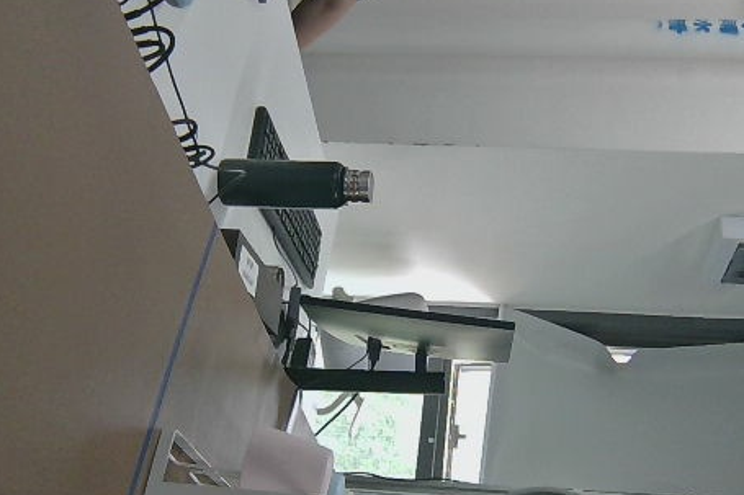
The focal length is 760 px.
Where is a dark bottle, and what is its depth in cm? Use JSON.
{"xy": [247, 183], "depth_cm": 113.1}
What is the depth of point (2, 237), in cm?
49.6
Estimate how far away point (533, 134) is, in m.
2.419
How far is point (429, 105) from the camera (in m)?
2.510
